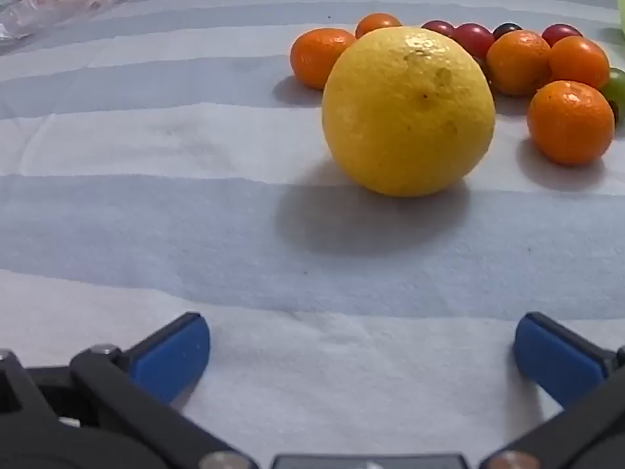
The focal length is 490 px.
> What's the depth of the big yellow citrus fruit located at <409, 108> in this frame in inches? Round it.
It's 6 inches away.
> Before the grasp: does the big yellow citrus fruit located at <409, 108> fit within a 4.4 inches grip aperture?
Yes
